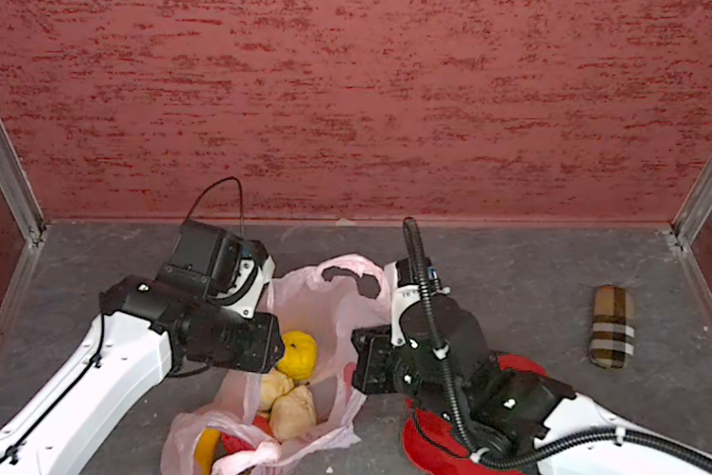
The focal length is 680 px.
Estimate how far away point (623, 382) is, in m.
1.040
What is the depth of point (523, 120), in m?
1.093
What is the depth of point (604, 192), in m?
1.210
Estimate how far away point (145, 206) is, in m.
1.254
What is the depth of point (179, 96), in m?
1.064
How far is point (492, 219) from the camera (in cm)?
127.3
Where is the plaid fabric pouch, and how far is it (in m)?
(614, 330), 1.056 m
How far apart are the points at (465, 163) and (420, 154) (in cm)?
8.1
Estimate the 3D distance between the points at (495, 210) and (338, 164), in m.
0.310
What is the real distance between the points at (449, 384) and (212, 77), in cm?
66.3
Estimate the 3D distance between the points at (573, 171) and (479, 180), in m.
0.158
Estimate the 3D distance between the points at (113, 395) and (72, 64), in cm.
68.3
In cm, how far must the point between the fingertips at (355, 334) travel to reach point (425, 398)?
17.5
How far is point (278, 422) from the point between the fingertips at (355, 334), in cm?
20.4
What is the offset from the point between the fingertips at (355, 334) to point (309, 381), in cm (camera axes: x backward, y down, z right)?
-19.4, 8.2, -6.0
